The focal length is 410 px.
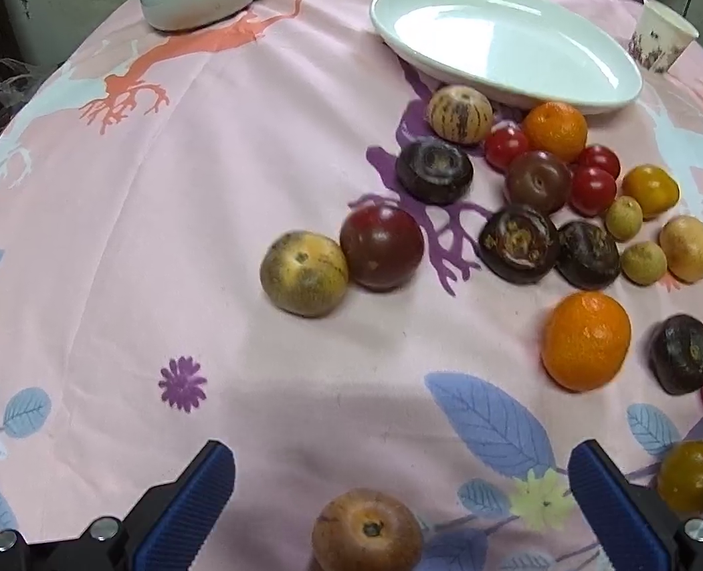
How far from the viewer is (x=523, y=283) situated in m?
0.202

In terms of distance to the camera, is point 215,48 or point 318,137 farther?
point 215,48

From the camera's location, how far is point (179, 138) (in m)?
0.263

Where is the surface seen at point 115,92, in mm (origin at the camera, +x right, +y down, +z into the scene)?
(-220, -180, 303)

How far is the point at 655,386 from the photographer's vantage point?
0.576 feet

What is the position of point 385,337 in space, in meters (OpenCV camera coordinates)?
(0.016, 0.025, 0.193)

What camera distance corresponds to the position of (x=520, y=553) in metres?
0.137

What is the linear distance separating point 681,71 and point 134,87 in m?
0.617

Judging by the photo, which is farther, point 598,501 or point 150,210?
point 150,210

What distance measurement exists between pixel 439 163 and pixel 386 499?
6.90 inches

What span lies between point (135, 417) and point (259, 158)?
16.8 cm

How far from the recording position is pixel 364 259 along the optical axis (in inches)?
7.33

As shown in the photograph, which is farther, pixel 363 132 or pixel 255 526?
pixel 363 132

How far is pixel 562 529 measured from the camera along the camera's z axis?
0.470 ft

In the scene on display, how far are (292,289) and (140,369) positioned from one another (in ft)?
0.292

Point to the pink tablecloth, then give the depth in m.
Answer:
[200, 169], 0.247 m

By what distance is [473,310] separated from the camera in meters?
0.199

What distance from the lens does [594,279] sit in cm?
19.2
